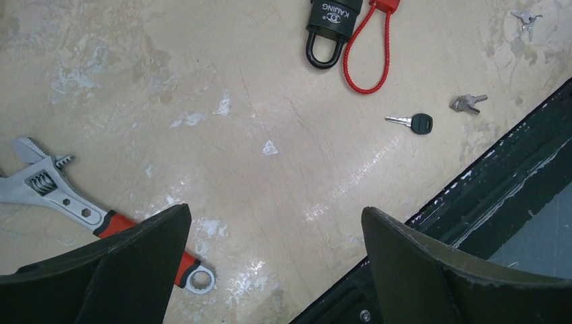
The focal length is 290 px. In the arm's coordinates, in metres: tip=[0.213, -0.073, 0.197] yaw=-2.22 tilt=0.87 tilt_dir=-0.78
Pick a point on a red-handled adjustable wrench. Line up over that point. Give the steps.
Red-handled adjustable wrench: pixel (38, 187)
Spot straight below the gripper: (256, 188)
Gap right in the image ~ -0.214 m
Gap up in the image ~ 0.004 m
Image right, in the arm's axes = (cos(yaw), sin(yaw)) = (cos(-2.22), sin(-2.22)) = (-0.605, -0.797)
Image up, in the arm's axes = (-sin(yaw), cos(yaw)) = (0.797, -0.605)
Move = gap right * image right + gap up * image up = -0.214 * (-0.605, -0.797) + 0.004 * (0.797, -0.605) = (0.133, 0.168) m
Goal = tip + move = (0.213, -0.073) + (0.133, 0.168) = (0.346, 0.095) m
Length of the move = sqrt(0.133**2 + 0.168**2) = 0.214 m
Lined up before moving (within 0.02 m)? 0.214 >= 0.02, so no
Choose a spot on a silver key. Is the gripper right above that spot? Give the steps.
Silver key: pixel (463, 104)
Spot straight below the gripper: (256, 188)
Gap right in the image ~ 0.265 m
Gap up in the image ~ 0.108 m
Image right, in the arm's axes = (cos(yaw), sin(yaw)) = (cos(-2.22), sin(-2.22)) = (-0.605, -0.797)
Image up, in the arm's axes = (-sin(yaw), cos(yaw)) = (0.797, -0.605)
Move = gap right * image right + gap up * image up = 0.265 * (-0.605, -0.797) + 0.108 * (0.797, -0.605) = (-0.074, -0.277) m
Goal = tip + move = (0.213, -0.073) + (-0.074, -0.277) = (0.139, -0.350) m
Length of the move = sqrt((-0.074)**2 + (-0.277)**2) = 0.287 m
Lined up (within 0.02 m)? 0.287 >= 0.02, so no
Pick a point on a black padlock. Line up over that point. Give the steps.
Black padlock: pixel (334, 13)
Spot straight below the gripper: (256, 188)
Gap right in the image ~ 0.082 m
Gap up in the image ~ 0.196 m
Image right, in the arm's axes = (cos(yaw), sin(yaw)) = (cos(-2.22), sin(-2.22)) = (-0.605, -0.797)
Image up, in the arm's axes = (-sin(yaw), cos(yaw)) = (0.797, -0.605)
Move = gap right * image right + gap up * image up = 0.082 * (-0.605, -0.797) + 0.196 * (0.797, -0.605) = (0.107, -0.184) m
Goal = tip + move = (0.213, -0.073) + (0.107, -0.184) = (0.320, -0.257) m
Length of the move = sqrt(0.107**2 + (-0.184)**2) = 0.213 m
Lined up before moving (within 0.02 m)? 0.213 >= 0.02, so no
